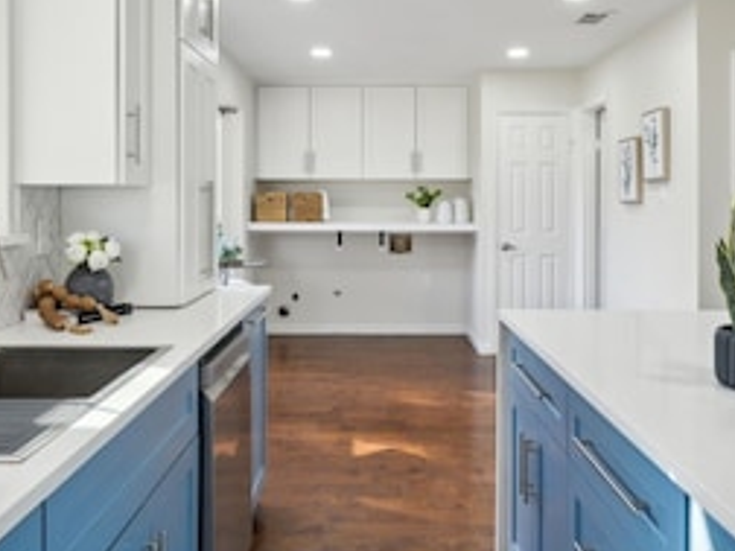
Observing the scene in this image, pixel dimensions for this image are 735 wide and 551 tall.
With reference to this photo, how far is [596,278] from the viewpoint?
5932 millimetres

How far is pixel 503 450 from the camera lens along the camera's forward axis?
2497 millimetres

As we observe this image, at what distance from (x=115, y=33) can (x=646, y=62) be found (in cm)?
352

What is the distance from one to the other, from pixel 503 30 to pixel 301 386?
2.67 m

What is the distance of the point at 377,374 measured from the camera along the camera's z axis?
5354 millimetres

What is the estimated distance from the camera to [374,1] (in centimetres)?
389

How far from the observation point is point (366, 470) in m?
3.49

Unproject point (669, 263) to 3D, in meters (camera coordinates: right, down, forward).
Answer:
(1.74, -0.09, 4.23)

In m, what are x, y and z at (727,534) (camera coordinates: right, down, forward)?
(0.47, 0.33, 1.01)

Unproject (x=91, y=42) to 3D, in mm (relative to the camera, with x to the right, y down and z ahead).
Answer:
(-819, -705, 2150)

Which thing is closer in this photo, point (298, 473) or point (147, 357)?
point (147, 357)

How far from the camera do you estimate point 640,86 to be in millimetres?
4638

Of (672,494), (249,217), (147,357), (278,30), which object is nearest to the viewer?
(672,494)

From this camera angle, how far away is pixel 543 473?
6.59 ft

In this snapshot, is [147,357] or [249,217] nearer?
[147,357]

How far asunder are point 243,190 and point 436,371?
220 centimetres

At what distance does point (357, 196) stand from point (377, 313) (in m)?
1.09

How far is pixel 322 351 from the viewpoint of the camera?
615 centimetres

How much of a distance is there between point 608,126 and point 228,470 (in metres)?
4.15

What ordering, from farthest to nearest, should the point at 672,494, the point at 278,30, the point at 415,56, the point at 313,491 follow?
the point at 415,56
the point at 278,30
the point at 313,491
the point at 672,494

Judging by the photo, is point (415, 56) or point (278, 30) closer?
point (278, 30)

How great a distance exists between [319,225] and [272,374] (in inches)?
58.2

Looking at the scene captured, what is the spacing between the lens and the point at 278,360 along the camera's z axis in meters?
5.85
